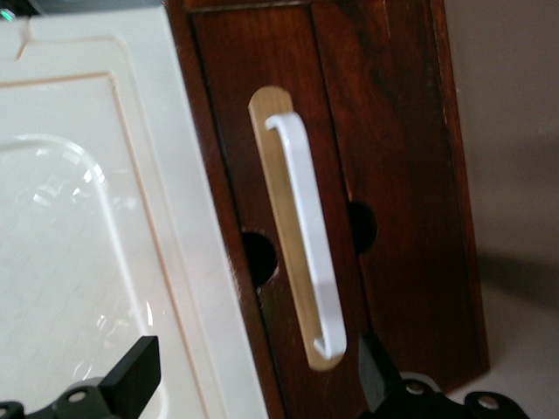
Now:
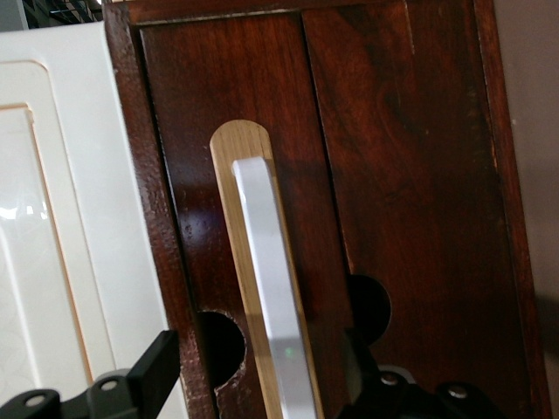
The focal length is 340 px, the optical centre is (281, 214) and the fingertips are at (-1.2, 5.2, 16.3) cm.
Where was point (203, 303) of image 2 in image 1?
[246, 225]
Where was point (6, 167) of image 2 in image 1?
[96, 122]
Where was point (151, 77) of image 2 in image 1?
[203, 52]
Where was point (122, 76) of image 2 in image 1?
[182, 51]
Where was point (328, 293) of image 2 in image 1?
[335, 216]
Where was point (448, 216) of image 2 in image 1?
[415, 159]
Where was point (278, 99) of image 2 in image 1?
[295, 71]
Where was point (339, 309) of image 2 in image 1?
[342, 228]
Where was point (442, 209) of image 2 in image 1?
[410, 153]
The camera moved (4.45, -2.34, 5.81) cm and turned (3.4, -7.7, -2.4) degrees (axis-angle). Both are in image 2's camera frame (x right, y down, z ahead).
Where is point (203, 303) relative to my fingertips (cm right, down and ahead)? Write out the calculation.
Same point in image 1: (246, 225)
Lens distortion: small
With the camera's turn undone = (246, 225) rotated by (-3.4, 7.7, 2.4) degrees = (291, 245)
Disparity in x = 291 − 203 = 88 px
Pixels from centre = 291 − 281 = 10 px
Depth = (focal length × move right − pixels from centre × move ahead) / disparity = (340 × 4.45 − 10 × 5.81) / 88 = (1513 − 58.1) / 88 = 1454.9 / 88 = 16.5 cm
Right of the camera = (x − centre x) × depth / focal length = (203 − 281) × 16.5 / 340 = -3.8 cm
Down from the camera = (y − centre y) × depth / focal length = (303 − 214) × 16.5 / 340 = 4.3 cm
Offset = (right, down, depth) − fingertips = (-3.8, 4.3, 16.5) − (-1.2, 5.2, 16.3) = (-2.6, -0.9, 0.2) cm
Between the fingers? maybe
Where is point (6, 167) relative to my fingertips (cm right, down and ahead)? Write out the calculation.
Same point in image 1: (96, 122)
Lens distortion: small
With the camera's turn undone = (96, 122) rotated by (-3.4, 7.7, 2.4) degrees = (157, 142)
Disparity in x = 157 − 6 = 151 px
Pixels from centre = 157 − 281 = -124 px
Depth = (focal length × move right − pixels from centre × move ahead) / disparity = (340 × 4.45 − (-124) × 5.81) / 151 = (1513 − (-720.44)) / 151 = 2233.44 / 151 = 14.8 cm
Right of the camera = (x − centre x) × depth / focal length = (6 − 281) × 14.8 / 340 = -12.0 cm
Down from the camera = (y − centre y) × depth / focal length = (167 − 214) × 14.8 / 340 = -2.0 cm
Offset = (right, down, depth) − fingertips = (-12.0, -2.0, 14.8) − (-1.2, 5.2, 16.3) = (-10.8, -7.2, -1.5) cm
Between the fingers? no
